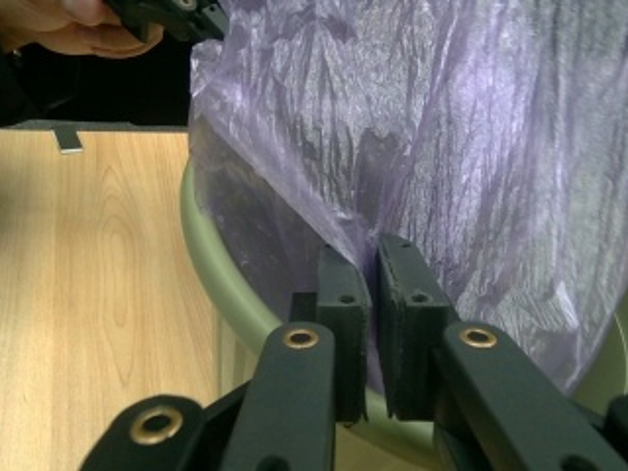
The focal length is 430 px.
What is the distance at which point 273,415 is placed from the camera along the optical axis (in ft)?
0.17

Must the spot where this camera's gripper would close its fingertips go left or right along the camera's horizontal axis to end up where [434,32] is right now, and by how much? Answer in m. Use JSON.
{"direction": "right", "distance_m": 0.030}

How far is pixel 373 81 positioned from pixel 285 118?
0.109ft

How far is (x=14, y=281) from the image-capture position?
0.33 m

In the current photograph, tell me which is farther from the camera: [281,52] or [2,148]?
[2,148]

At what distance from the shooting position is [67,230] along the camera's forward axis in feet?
1.23

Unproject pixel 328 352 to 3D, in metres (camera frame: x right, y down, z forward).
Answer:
(0.002, 0.018, 0.064)

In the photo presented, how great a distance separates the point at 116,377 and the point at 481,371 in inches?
11.42

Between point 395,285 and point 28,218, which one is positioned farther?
point 28,218

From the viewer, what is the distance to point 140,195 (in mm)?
428

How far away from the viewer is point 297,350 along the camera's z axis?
65 mm

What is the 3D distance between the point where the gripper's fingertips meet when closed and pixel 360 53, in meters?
0.07

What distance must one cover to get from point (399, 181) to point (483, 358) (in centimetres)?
7.0

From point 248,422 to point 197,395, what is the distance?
269 mm

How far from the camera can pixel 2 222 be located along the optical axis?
0.36 m

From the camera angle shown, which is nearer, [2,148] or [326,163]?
[326,163]

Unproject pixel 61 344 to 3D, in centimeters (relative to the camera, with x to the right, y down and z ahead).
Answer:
(-17.5, 7.6, 30.0)

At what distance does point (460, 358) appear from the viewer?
0.210 feet

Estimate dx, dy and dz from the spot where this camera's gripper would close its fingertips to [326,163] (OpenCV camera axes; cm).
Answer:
(-0.9, -2.6, 0.6)

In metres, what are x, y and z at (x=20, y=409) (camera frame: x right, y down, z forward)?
(-0.179, 0.106, 0.264)

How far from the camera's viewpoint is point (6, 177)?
0.40m

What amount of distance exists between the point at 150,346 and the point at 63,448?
0.08m

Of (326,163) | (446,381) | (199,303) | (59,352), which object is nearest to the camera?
(446,381)

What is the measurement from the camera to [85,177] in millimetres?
427

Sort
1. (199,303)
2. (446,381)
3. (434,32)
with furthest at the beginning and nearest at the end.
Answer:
(199,303), (434,32), (446,381)

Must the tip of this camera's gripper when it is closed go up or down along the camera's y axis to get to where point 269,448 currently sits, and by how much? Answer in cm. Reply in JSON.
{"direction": "down", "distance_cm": 1.7}

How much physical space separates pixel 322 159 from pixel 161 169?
1.276 ft
